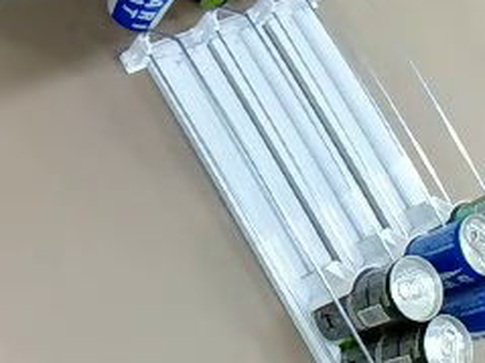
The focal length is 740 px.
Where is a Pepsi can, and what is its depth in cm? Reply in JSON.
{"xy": [467, 248], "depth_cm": 56.3}
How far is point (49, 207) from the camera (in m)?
0.579
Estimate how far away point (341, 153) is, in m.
0.710
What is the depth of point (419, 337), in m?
0.548
